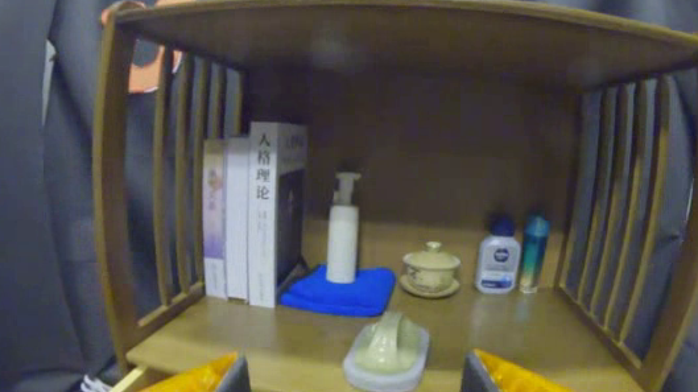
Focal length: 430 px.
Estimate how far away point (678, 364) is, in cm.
67.8
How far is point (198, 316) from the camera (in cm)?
48.2
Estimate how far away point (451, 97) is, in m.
0.620
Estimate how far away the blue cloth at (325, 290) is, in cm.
59.3
